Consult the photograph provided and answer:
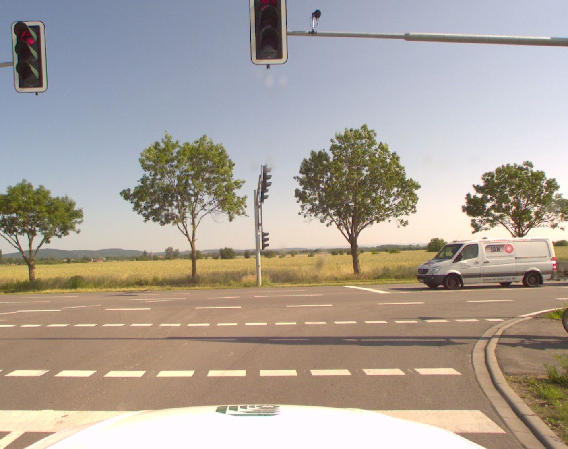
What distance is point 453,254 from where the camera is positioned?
20.2 meters

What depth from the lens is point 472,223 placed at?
127 ft

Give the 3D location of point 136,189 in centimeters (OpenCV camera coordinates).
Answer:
(-1222, -284, 3130)

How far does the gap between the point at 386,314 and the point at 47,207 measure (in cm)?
3191

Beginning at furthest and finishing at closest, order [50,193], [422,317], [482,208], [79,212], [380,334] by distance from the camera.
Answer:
[482,208], [79,212], [50,193], [422,317], [380,334]

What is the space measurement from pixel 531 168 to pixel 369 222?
13.5m

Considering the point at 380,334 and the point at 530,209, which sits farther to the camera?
the point at 530,209

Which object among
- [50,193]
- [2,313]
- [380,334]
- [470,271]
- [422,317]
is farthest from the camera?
[50,193]

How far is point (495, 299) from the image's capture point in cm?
1368

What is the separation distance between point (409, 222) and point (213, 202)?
16789 mm

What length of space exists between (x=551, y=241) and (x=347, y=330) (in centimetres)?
1546

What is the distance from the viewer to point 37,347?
253 inches

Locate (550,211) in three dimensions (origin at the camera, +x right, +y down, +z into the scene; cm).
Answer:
(2260, -95, 3643)

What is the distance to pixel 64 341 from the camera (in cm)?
694

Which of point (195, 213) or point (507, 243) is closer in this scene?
point (507, 243)

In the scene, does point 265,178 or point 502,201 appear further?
point 502,201

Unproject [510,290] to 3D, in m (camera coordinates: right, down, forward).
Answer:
(9.27, 2.76, 17.16)

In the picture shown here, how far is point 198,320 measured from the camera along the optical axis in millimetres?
9500

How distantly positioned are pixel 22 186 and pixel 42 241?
17.7 ft

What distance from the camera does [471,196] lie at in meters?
37.0

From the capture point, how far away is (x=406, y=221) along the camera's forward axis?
3495 centimetres

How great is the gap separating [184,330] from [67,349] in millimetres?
2492

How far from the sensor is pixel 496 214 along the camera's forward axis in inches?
1405
